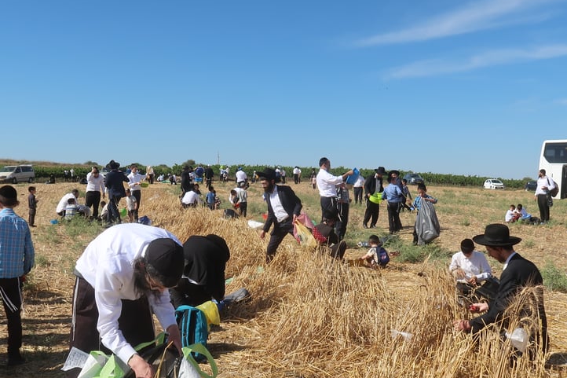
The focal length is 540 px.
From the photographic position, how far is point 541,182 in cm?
1618

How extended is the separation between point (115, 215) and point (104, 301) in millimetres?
11946

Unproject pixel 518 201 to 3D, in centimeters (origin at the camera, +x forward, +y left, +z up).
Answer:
(3174, -1371, -78)

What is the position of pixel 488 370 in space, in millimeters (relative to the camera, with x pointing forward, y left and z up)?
(3418, -1310, -1165)

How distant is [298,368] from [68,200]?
1207 cm

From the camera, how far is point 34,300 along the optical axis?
22.7 ft

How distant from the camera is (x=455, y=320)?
4.33m

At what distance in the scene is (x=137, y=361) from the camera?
8.08 ft

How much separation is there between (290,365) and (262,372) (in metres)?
0.24

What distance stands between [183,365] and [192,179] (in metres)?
21.4

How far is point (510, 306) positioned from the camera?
3.88m

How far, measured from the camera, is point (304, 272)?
6.21 m

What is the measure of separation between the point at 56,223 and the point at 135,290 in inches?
510

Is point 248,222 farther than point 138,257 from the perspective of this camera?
Yes

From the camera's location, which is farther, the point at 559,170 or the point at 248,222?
the point at 559,170

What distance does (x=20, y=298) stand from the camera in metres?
4.67

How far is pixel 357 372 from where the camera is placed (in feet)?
13.4

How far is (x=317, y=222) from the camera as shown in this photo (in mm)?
17296

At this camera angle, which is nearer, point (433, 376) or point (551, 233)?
point (433, 376)

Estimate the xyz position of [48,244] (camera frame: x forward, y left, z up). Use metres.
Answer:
(11.43, 4.97, -1.18)

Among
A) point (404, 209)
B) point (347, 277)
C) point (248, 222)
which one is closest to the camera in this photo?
point (347, 277)

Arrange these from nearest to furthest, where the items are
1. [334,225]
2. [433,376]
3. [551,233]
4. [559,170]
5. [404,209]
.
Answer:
[433,376], [334,225], [551,233], [404,209], [559,170]

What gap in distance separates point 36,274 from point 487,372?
6894mm
